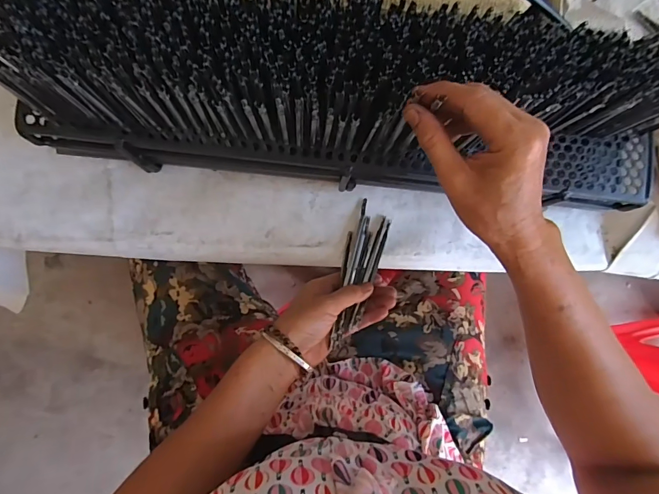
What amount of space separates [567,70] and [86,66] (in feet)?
1.22

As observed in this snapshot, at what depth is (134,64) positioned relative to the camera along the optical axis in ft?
0.97

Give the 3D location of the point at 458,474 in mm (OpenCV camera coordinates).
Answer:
(93, 162, 275)

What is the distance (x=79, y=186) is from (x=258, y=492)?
0.37 meters

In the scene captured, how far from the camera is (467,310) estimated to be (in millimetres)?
518

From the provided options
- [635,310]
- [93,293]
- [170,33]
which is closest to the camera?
[170,33]

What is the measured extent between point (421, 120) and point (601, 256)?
0.35 meters

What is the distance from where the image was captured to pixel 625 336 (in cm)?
95.9

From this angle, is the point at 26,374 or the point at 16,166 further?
the point at 26,374

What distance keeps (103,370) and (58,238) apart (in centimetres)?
68.1

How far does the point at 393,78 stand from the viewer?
29.8cm

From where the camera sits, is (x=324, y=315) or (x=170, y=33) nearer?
(x=170, y=33)

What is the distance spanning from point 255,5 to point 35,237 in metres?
0.33

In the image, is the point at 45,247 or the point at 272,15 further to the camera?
the point at 45,247

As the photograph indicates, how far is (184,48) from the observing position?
0.30 meters

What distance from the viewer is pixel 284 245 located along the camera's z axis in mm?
437

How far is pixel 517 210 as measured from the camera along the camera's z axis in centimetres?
25.3

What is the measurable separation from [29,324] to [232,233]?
89.3 cm

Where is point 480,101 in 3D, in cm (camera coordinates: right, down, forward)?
(9.3, -9.0, 23.7)

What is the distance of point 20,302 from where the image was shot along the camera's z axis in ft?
1.99

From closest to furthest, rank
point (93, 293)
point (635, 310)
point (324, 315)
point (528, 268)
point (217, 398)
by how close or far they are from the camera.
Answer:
point (528, 268), point (217, 398), point (324, 315), point (93, 293), point (635, 310)

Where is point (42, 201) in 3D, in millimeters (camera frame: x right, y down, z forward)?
(-308, -49, 430)

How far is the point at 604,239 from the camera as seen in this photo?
47.1 cm
